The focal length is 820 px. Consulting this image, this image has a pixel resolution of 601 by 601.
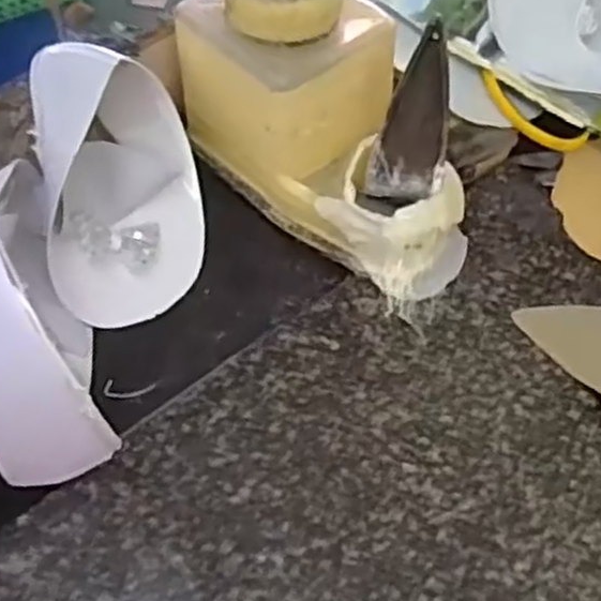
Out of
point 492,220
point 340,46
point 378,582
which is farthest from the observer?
point 492,220

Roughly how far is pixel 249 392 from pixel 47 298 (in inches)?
5.32

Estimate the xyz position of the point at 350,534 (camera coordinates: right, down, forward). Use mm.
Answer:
(27, 124, 447)

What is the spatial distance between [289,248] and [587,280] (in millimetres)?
201

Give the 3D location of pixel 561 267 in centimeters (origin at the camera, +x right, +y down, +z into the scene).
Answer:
(17.6, -2.3, 55.1)

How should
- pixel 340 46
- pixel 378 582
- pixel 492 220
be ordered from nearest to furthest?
pixel 378 582 < pixel 340 46 < pixel 492 220

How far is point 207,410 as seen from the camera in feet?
1.583

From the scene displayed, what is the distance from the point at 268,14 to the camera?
1.565ft

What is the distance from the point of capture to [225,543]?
440 millimetres

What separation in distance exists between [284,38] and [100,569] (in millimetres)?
315

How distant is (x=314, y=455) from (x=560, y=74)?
1.076ft

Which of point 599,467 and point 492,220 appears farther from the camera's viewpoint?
point 492,220

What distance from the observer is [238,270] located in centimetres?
56.1

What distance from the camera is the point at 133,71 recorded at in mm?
519

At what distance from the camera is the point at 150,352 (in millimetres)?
522

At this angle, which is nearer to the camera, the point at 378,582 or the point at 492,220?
the point at 378,582

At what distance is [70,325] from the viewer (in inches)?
20.02

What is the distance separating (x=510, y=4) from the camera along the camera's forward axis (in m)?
0.573

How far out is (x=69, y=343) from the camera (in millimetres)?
500

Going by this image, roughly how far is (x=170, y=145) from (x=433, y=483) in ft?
0.902

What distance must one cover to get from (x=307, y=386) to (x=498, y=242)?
0.172m

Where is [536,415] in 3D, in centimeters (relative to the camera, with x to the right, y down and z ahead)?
(13.9, 6.7, 48.8)
